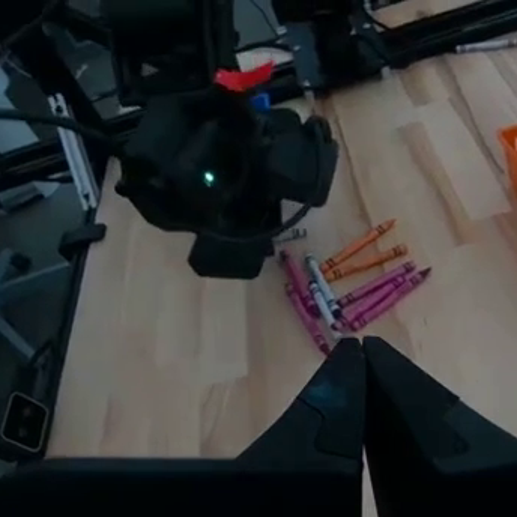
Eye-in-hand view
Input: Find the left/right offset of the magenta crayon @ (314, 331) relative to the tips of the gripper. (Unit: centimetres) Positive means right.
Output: -0.7
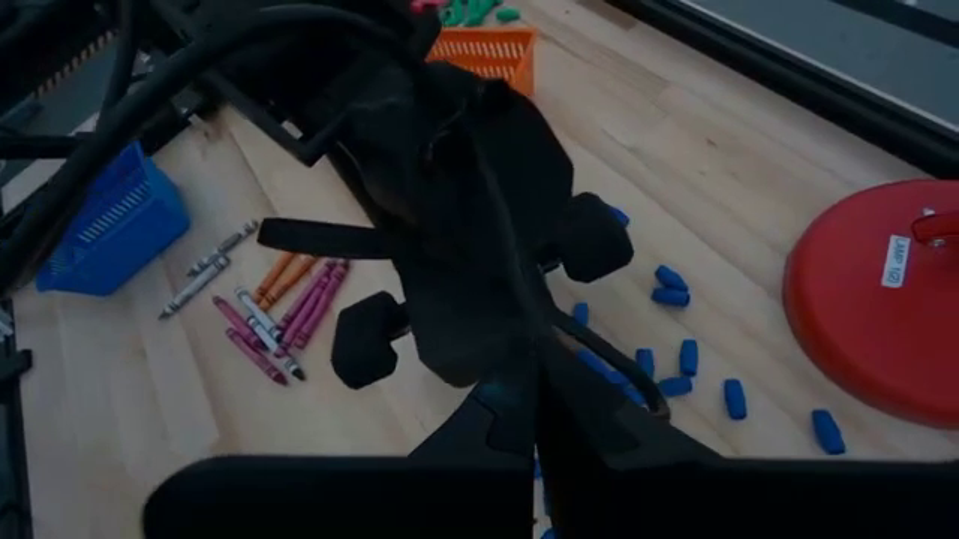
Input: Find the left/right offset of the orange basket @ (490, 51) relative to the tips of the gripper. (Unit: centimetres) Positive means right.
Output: -0.5
